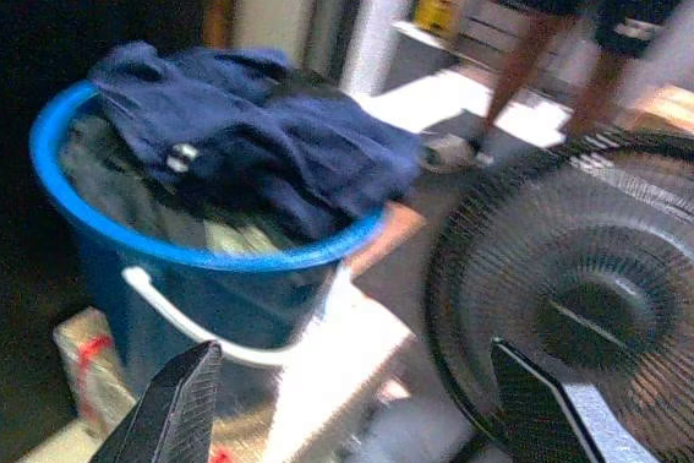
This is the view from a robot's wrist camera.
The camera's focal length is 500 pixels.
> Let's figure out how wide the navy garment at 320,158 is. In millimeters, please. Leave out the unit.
278
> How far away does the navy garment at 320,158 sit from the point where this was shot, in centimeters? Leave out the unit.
44
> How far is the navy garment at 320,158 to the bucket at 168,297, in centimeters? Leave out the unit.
18
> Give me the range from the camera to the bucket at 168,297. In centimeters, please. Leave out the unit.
40
